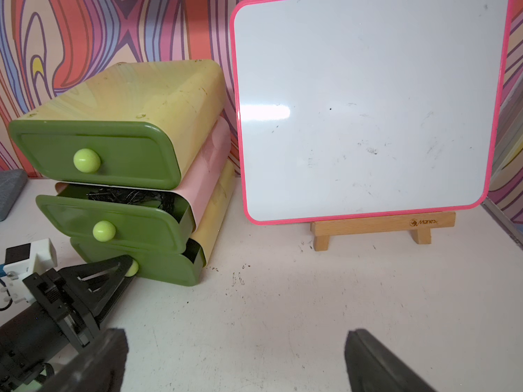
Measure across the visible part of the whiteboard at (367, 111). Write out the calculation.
Real span ≈ 35.0 cm
Opposite edges: (237, 111), (498, 111)
Span in the image = 498 − 237 = 261 px
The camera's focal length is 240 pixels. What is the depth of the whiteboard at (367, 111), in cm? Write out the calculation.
Distance from the camera = focal length × real span / span in the image = 240 × 35.0 / 261 = 32.2 cm
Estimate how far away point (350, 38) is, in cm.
30.3
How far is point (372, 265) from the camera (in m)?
0.351
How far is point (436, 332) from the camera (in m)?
0.281
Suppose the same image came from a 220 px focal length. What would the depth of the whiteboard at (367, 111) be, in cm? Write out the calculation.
Distance from the camera = focal length × real span / span in the image = 220 × 35.0 / 261 = 29.5 cm
